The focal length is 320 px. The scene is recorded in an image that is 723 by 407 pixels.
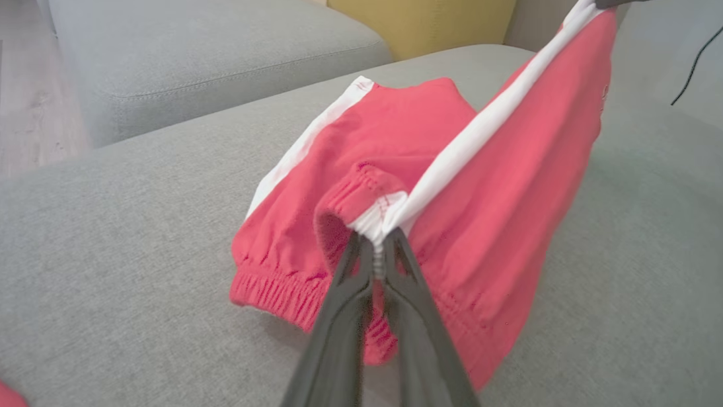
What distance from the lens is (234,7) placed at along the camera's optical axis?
676 mm

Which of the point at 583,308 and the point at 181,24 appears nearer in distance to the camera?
the point at 583,308

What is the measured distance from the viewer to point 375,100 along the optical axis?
33.2cm

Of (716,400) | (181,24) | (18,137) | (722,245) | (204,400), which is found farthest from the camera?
(18,137)

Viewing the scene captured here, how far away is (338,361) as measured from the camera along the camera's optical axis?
62 mm

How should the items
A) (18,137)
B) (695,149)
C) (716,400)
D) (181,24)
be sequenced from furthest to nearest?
1. (18,137)
2. (181,24)
3. (695,149)
4. (716,400)

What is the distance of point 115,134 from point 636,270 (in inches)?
24.54

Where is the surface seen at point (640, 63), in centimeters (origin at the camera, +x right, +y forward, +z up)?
(75.5, 81.4, 38.1)

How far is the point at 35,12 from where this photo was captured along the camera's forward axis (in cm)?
179.5

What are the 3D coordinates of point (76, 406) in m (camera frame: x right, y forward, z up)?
(-0.129, 0.143, -0.091)

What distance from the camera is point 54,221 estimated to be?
0.733 feet

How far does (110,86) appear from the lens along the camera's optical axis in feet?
1.54

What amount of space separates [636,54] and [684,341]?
958 mm

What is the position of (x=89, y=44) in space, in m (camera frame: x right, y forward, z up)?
(-0.470, 0.559, 0.275)

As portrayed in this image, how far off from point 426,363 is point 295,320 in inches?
3.99

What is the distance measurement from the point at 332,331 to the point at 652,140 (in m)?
0.46

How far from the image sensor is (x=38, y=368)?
15.3 centimetres

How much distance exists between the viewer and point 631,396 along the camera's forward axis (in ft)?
0.54

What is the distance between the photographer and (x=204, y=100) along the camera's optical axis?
0.50 meters

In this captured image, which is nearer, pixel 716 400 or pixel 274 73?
pixel 716 400

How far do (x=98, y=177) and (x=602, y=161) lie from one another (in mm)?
454

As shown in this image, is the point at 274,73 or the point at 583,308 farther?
the point at 274,73

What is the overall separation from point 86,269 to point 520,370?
25.5 cm
